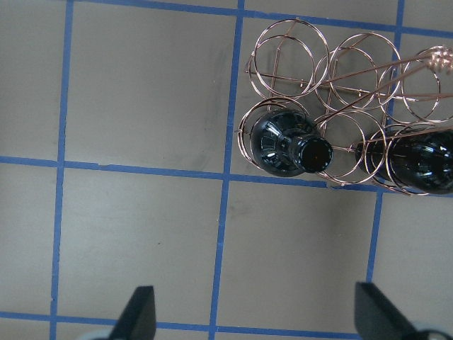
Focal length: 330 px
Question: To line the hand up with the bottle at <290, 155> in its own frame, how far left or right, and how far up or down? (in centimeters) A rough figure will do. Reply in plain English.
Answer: The sideways and vertical offset from the gripper's axis to the bottle at <290, 155> is 4 cm right and 6 cm up.

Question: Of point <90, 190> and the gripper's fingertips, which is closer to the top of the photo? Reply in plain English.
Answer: Point <90, 190> is closer to the top edge than the gripper's fingertips.

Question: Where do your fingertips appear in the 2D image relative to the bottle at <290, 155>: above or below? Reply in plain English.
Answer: In the 2D image, the fingertips are below the bottle at <290, 155>.

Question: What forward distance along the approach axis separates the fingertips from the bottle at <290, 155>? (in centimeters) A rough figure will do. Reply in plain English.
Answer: Depth-wise, along the approach, the bottle at <290, 155> lies in front of the fingers by 11 cm.

